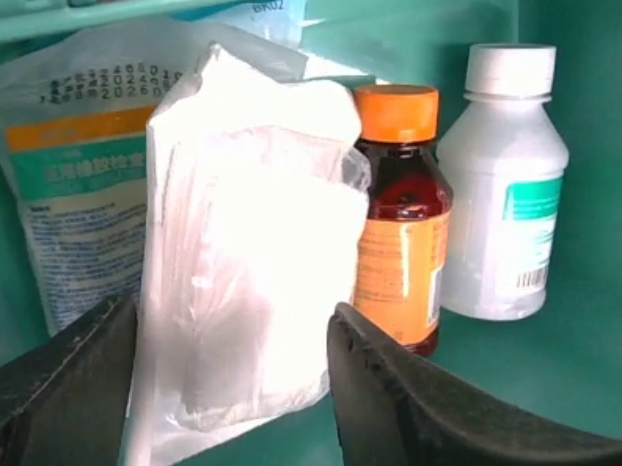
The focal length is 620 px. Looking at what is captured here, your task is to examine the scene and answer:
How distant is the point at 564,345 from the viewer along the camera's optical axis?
0.819ft

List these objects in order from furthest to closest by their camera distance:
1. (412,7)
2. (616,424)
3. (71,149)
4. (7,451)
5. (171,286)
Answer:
(412,7) → (616,424) → (71,149) → (171,286) → (7,451)

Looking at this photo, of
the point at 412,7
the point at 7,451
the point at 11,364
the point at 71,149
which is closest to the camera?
the point at 7,451

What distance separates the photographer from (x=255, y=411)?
5.99 inches

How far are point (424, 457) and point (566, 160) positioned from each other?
0.18 meters

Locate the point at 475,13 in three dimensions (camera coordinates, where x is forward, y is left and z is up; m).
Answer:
(0.244, -0.062, 0.084)

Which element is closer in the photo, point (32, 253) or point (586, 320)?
point (32, 253)

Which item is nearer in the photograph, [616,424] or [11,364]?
[11,364]

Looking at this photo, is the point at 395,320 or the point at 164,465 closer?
the point at 164,465

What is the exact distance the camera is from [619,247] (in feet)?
0.76

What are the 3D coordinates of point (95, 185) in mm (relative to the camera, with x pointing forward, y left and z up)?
(169, 61, 13)

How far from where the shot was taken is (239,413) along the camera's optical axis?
0.494 feet

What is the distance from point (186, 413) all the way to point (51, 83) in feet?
0.31

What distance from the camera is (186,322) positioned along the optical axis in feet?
0.46

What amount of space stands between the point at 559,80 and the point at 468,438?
0.20m

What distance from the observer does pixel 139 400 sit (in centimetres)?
14.2

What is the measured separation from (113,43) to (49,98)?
2.3 cm

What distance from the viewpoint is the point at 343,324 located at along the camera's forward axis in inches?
5.16

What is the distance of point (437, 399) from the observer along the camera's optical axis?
0.290ft

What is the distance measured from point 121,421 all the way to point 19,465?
62 millimetres

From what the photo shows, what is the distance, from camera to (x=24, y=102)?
0.16 m

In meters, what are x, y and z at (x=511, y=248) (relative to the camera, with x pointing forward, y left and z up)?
(0.231, -0.071, -0.006)

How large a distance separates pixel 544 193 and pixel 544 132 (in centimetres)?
2.1
